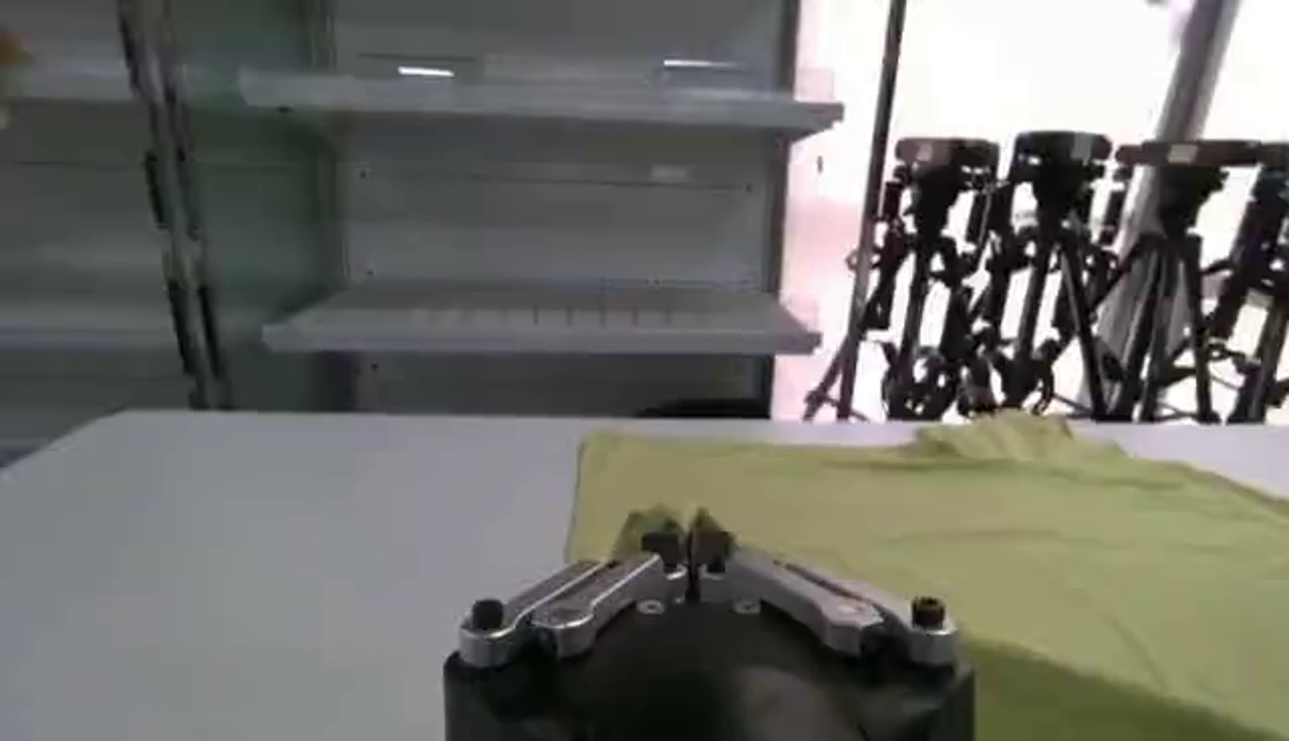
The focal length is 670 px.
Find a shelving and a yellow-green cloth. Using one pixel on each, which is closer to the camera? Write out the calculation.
Shelving: pixel (427, 317), depth ≈ 114.1 cm
Yellow-green cloth: pixel (1102, 558), depth ≈ 40.4 cm
Comparison: 40.4 < 114.1
Closer to the camera: yellow-green cloth
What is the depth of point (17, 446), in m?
1.356
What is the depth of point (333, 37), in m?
1.253
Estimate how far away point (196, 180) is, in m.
0.885
